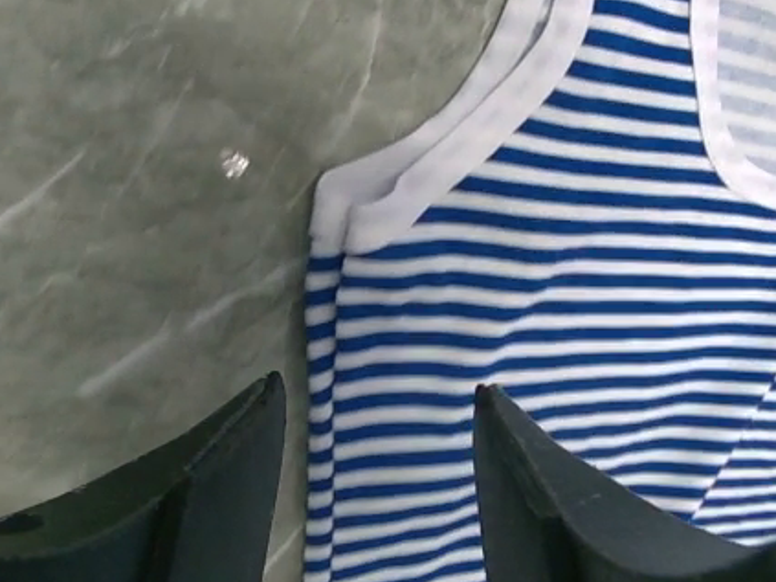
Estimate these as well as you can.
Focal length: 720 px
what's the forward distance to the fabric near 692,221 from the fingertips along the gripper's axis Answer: Something like 0.110 meters.
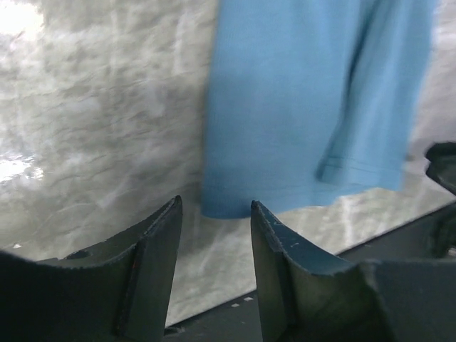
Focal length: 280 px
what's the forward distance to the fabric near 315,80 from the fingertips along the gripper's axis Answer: Something like 0.068 meters.
